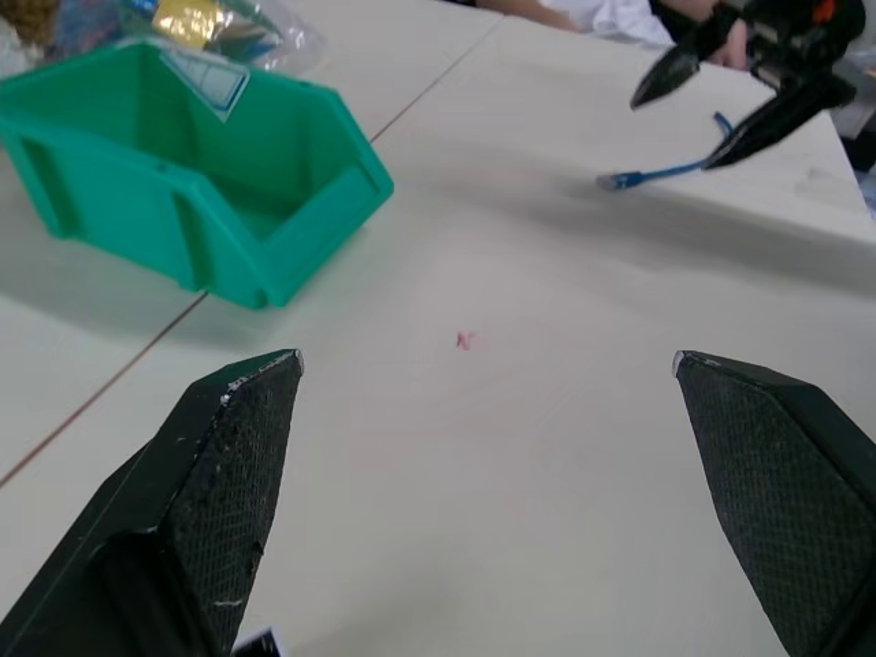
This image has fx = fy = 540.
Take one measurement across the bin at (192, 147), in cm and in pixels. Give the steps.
Actual size ≈ 12.7 cm
Endpoints: (156, 272), (219, 58)
Apparent size = √((219 − 156)² + (272 − 58)²) = 223 px
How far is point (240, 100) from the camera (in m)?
0.31
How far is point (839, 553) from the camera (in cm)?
6.1
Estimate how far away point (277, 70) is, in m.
0.45
